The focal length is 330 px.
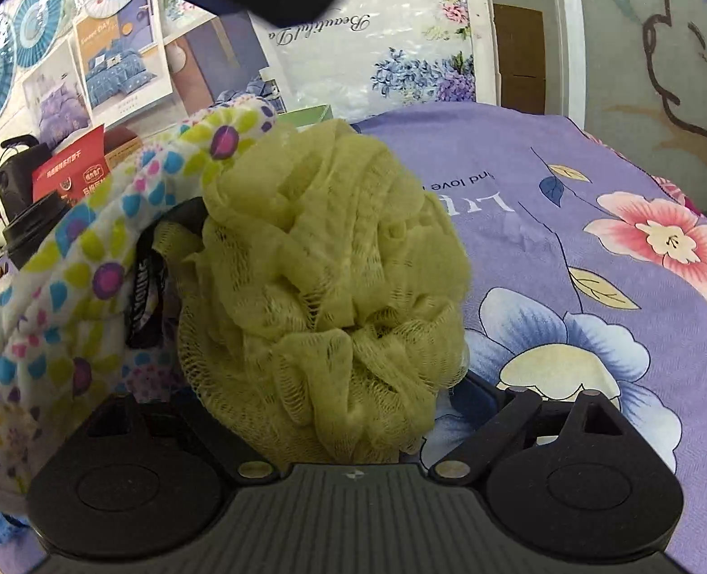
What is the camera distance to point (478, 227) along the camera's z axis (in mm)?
240

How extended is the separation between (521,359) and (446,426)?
0.05 m

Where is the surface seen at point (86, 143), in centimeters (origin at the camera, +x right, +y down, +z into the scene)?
(-44.5, -24.2, 38.8)

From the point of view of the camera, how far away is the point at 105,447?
51 mm

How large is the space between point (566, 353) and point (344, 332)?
126 mm

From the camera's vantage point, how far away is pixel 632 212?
0.22 metres

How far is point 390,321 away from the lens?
82 millimetres

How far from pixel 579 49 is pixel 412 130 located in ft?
1.17

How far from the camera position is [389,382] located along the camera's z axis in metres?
0.08

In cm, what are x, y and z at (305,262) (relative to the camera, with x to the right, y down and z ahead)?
(-1.1, -0.5, 7.4)

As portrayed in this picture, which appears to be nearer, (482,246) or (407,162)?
(482,246)

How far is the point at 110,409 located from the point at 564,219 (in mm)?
305

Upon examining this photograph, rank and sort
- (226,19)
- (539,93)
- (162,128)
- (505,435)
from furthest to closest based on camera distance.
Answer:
(539,93) → (162,128) → (226,19) → (505,435)

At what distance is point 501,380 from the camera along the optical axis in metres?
0.14

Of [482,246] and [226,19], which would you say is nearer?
[482,246]

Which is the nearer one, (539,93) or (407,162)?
(407,162)

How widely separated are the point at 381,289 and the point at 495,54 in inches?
21.41

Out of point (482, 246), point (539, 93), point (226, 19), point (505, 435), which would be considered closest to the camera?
point (505, 435)

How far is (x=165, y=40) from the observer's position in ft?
1.22

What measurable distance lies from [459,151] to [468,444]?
1.206 ft

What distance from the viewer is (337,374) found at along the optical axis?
0.240 ft

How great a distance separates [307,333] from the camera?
0.07 m

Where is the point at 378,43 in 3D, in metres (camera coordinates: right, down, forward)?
(0.036, -0.364, 0.405)
